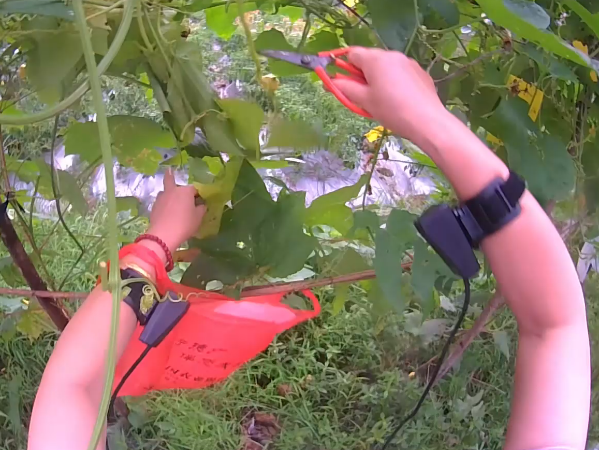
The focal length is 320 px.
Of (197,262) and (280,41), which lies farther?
(197,262)

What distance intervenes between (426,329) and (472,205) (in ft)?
4.271

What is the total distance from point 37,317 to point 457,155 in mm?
994

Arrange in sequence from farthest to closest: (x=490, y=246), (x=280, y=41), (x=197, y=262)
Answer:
(x=197, y=262) > (x=280, y=41) > (x=490, y=246)

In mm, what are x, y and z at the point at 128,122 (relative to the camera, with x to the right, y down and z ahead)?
(-308, -190, 500)

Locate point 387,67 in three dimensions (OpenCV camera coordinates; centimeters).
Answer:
(8.0, -13.4, 24.5)

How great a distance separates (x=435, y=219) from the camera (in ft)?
0.820

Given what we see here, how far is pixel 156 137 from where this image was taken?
566 millimetres

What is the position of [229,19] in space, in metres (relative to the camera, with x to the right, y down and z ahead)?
(-0.119, -0.389, 0.500)

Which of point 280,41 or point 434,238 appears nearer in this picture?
point 434,238

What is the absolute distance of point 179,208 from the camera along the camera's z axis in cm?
39.8

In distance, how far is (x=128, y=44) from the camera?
13.51 inches

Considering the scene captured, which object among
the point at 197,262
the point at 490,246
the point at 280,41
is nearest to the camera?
the point at 490,246

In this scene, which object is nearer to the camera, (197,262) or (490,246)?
(490,246)

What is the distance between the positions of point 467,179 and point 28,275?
0.668 m

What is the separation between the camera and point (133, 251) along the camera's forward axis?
32.2 cm

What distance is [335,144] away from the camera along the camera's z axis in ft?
8.747

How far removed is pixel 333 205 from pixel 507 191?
0.390 metres

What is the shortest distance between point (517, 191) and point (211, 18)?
0.575 metres

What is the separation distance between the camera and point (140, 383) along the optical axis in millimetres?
436

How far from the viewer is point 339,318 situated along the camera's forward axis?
4.616 ft

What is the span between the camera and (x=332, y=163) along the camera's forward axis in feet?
9.816

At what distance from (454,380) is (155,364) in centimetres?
129.2
